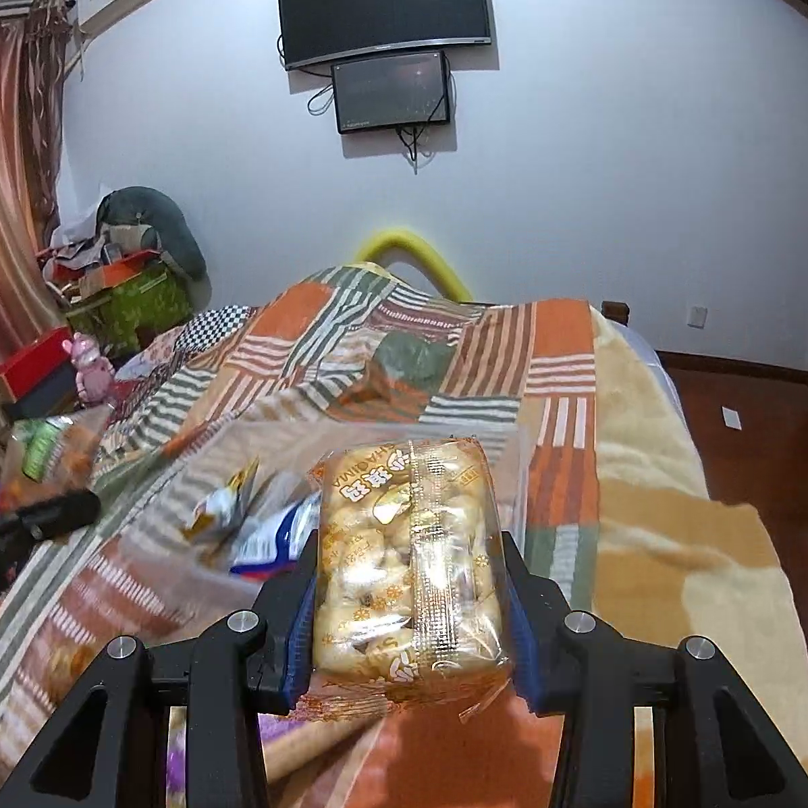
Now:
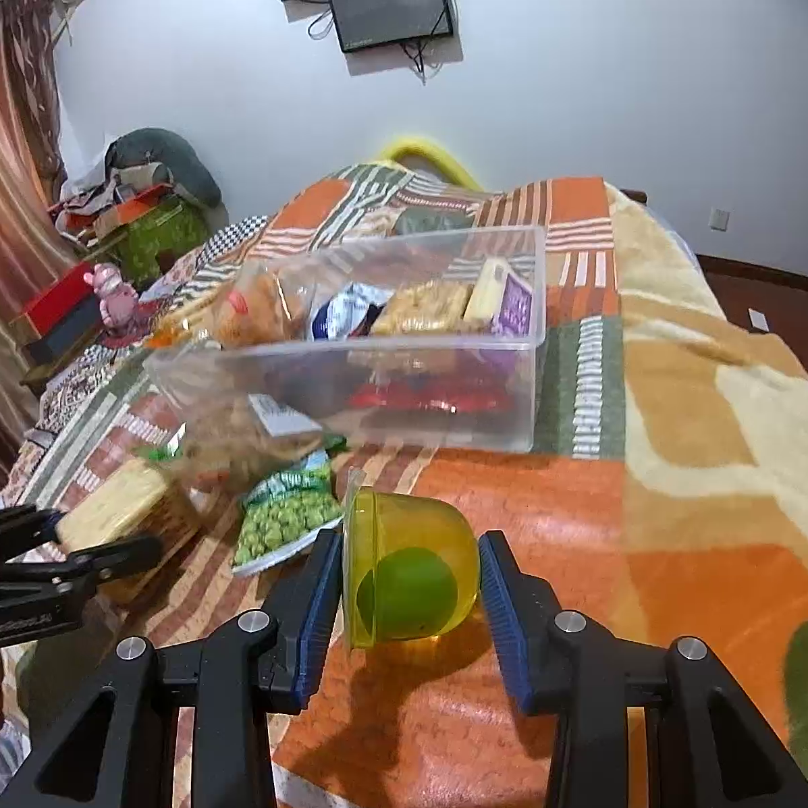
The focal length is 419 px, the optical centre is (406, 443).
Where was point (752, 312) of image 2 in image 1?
[725, 411]
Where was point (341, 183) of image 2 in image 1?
[323, 288]
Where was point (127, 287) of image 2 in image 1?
[104, 361]
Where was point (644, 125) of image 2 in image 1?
[630, 223]
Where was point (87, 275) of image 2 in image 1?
[66, 343]
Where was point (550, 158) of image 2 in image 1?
[534, 256]
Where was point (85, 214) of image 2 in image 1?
[71, 268]
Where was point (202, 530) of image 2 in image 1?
hidden
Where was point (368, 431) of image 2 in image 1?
hidden
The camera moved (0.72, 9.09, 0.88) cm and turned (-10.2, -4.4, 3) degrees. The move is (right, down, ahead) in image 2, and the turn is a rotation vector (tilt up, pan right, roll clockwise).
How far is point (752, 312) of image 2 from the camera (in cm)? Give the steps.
Match in image 1: (725, 411)
Lens distortion: too large to triangulate
Estimated depth ≈ 112.3 cm
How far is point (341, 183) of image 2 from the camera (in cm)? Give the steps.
Match in image 1: (323, 288)
Lens distortion: too large to triangulate
Estimated depth ≈ 74.4 cm
